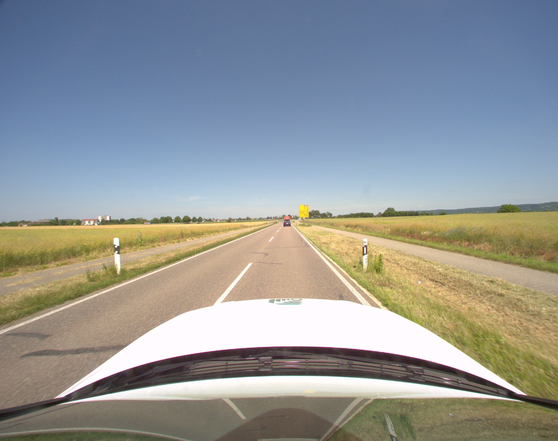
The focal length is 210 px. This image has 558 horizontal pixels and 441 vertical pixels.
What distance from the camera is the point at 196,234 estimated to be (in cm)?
2678

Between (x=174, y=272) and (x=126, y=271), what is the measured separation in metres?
1.37

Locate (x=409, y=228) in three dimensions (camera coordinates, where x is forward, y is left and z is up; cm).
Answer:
(1775, -1080, -76)

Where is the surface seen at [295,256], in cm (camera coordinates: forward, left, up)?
(856, -53, -152)

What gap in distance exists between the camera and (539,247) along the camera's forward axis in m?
8.36

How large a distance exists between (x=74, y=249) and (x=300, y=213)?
134 ft

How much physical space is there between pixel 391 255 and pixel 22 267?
1606 centimetres

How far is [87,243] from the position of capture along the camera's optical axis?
40.1 ft

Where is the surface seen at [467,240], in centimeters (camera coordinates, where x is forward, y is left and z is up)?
(1170, -1032, -119)

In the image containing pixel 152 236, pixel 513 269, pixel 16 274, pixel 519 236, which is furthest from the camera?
pixel 152 236

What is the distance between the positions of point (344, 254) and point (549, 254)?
24.6ft

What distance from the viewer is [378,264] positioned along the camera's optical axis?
636 cm

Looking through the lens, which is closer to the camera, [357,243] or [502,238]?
[502,238]

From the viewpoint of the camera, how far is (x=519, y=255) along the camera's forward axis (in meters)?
8.46

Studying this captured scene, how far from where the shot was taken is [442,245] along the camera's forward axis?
1221cm

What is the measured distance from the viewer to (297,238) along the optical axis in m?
17.2

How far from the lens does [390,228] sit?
21392 millimetres

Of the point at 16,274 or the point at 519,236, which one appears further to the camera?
the point at 519,236

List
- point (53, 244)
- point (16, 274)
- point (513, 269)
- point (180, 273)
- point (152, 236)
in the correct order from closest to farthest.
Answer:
1. point (180, 273)
2. point (513, 269)
3. point (16, 274)
4. point (53, 244)
5. point (152, 236)

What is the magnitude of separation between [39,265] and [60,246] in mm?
1250

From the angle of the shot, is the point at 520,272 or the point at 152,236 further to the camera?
the point at 152,236

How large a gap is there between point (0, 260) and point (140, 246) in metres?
7.15

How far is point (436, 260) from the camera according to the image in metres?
8.07
